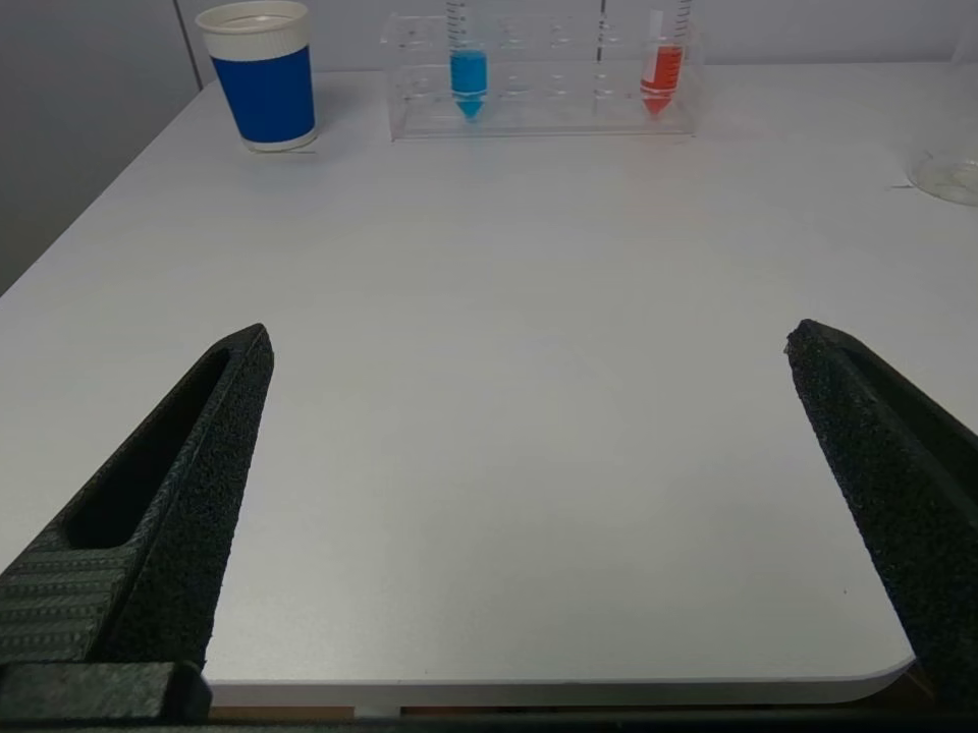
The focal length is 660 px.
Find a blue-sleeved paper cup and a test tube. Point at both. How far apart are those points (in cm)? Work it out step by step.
Blue-sleeved paper cup: pixel (255, 32), depth ≈ 43.9 cm
Test tube: pixel (468, 57), depth ≈ 50.0 cm
Difference across the image ≈ 14.2 cm
Depth difference = 50.0 - 43.9 = 6.1 cm
Total distance = √(difference across the image² + depth difference²) = √(14.2² + 6.1²) = 15.5 cm
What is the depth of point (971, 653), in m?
0.074
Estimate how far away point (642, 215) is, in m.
0.420
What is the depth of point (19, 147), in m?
0.787
